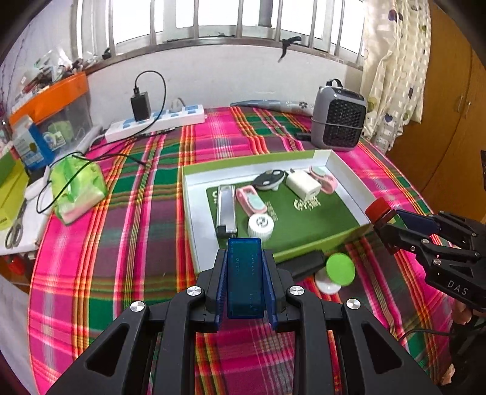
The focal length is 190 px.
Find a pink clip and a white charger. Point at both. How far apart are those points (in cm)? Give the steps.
Pink clip: at (252, 207), depth ≈ 20.8 cm
White charger: at (299, 181), depth ≈ 24.1 cm
Offset across the image ≈ 7.4 cm
Depth offset = 24.1 - 20.8 = 3.3 cm
Total distance = √(offset across the image² + depth offset²) = √(7.4² + 3.3²) = 8.1 cm
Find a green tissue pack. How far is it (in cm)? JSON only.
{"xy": [81, 191], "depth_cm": 19.4}
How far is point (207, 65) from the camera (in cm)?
47.1
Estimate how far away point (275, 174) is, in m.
0.25
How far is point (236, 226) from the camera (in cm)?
20.2
